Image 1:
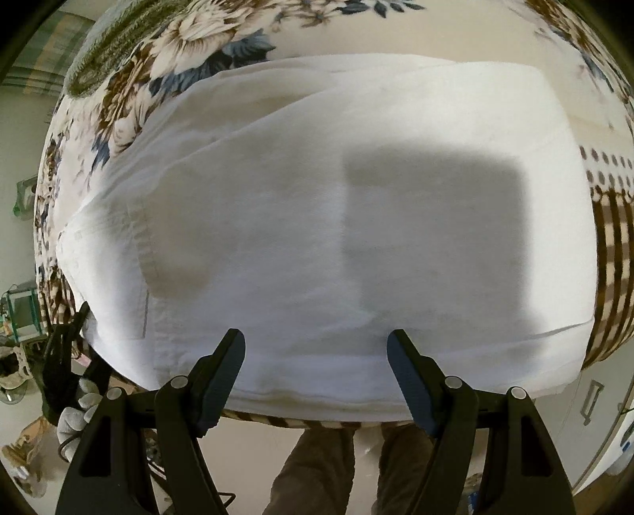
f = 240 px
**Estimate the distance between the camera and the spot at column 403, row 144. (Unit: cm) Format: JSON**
{"result_cm": 10.4}

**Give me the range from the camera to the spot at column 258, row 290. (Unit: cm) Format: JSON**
{"result_cm": 13.2}

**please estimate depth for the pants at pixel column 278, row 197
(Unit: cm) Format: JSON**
{"result_cm": 12.5}

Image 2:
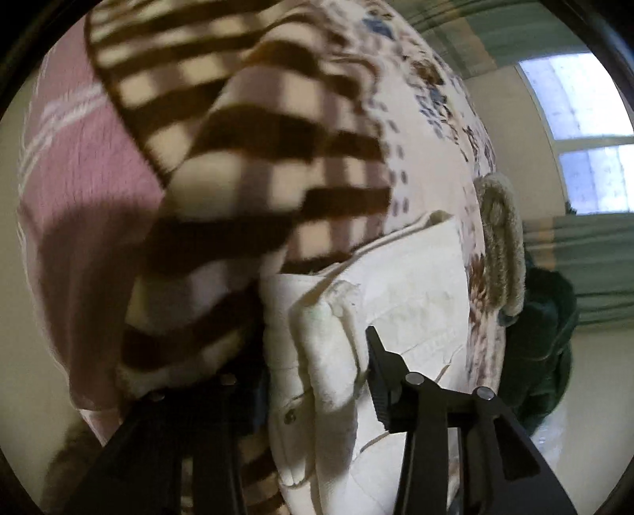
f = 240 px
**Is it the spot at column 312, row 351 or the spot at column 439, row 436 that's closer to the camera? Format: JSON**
{"result": "spot at column 439, row 436"}

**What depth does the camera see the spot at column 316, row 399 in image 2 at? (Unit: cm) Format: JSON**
{"result_cm": 8.1}

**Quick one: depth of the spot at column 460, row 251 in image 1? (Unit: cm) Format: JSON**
{"result_cm": 10.3}

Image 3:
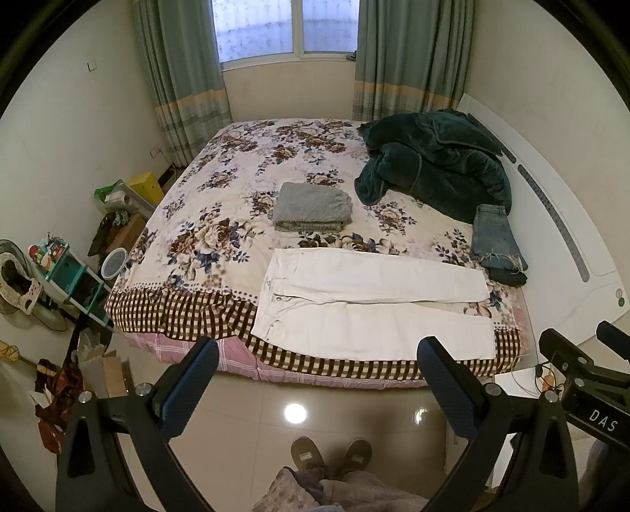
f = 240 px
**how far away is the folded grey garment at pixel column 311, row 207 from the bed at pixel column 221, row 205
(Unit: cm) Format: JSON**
{"result_cm": 45.5}

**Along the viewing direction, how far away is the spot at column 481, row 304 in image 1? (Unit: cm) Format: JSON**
{"result_cm": 10.2}

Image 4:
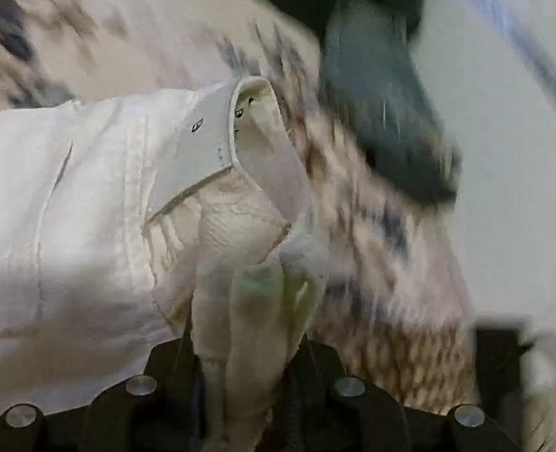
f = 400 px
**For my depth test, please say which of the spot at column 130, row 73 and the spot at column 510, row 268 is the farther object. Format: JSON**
{"result": "spot at column 510, row 268"}

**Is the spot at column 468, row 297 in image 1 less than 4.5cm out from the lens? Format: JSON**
{"result": false}

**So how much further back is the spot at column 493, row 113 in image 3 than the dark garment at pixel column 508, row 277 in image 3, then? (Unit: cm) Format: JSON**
{"result_cm": 17.4}

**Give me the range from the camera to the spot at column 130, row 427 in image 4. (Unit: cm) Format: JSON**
{"result_cm": 6.5}

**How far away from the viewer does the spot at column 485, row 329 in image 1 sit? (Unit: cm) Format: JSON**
{"result_cm": 10.1}

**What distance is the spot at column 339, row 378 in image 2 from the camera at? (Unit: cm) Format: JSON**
{"result_cm": 8.2}

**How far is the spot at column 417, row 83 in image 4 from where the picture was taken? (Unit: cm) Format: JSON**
{"result_cm": 68.9}

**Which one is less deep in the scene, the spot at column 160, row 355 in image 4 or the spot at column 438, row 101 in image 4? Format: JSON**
{"result": "spot at column 160, row 355 in image 4"}

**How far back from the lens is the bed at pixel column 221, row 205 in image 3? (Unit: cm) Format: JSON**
{"result_cm": 105.7}

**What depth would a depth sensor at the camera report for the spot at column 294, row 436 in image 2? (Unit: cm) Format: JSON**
{"result_cm": 8.3}

